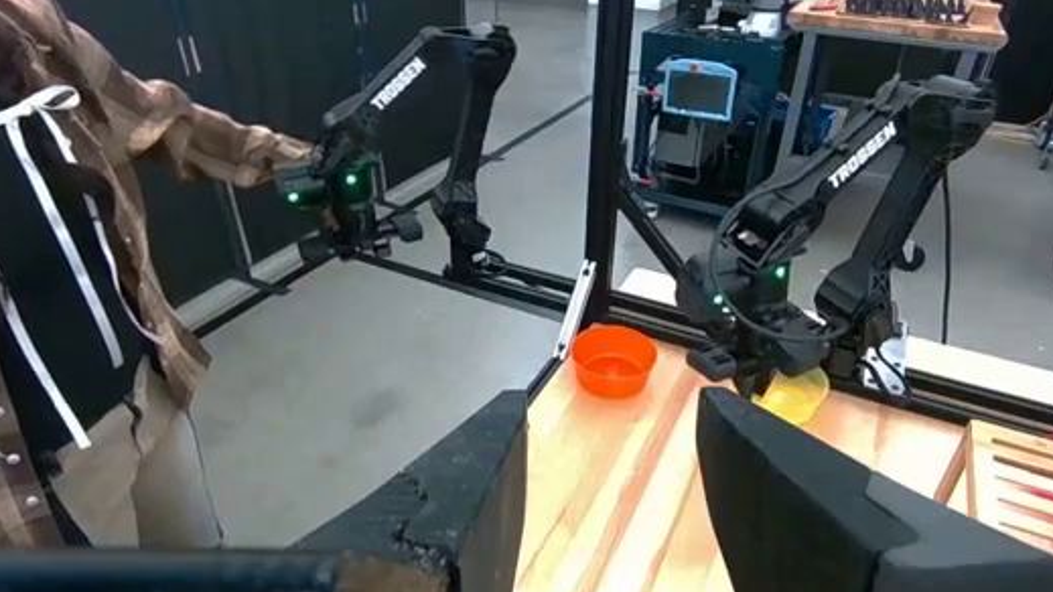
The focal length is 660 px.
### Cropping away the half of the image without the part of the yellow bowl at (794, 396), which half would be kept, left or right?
right

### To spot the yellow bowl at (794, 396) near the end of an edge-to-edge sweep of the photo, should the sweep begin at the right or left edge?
left

